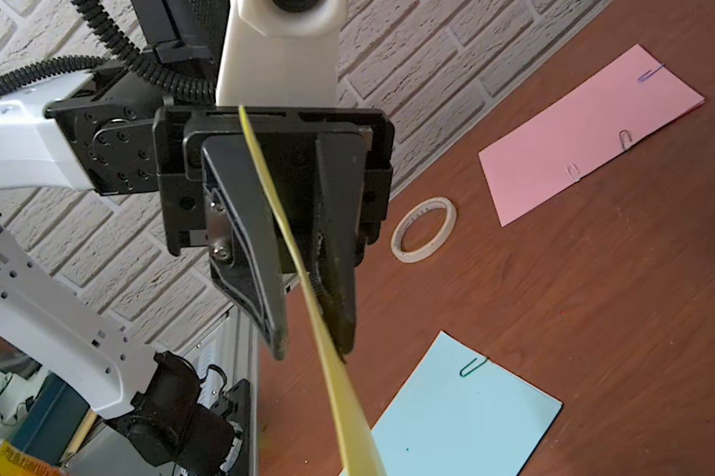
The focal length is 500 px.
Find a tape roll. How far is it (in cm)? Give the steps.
Location: (430, 205)
Edges: (396, 257), (452, 202)
Size in the image = sqrt((452 - 396)^2 + (257 - 202)^2) = 78 px
Real size ≈ 9.3 cm
Distance from the camera = focal length * real size / size in the image = 500 * 9.3 / 78 = 59.6 cm
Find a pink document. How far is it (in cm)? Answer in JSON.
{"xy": [633, 97], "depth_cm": 51.5}
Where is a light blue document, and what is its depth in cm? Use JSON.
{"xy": [465, 422], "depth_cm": 40.1}
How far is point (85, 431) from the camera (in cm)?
92.7
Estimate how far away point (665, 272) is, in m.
0.369
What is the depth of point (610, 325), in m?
0.372
